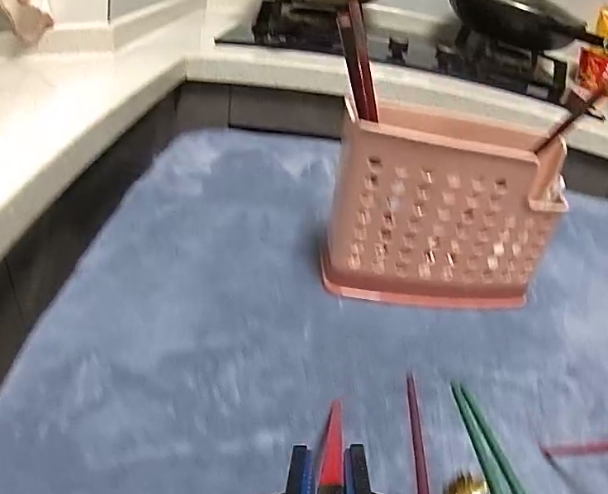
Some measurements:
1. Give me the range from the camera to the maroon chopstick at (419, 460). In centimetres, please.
about 29 centimetres
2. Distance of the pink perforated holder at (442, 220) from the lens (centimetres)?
about 37 centimetres
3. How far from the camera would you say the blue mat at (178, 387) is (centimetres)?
about 32 centimetres
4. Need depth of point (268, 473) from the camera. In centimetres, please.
about 27 centimetres
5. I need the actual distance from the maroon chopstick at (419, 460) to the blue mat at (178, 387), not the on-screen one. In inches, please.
about 6 inches
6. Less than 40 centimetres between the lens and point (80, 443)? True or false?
true
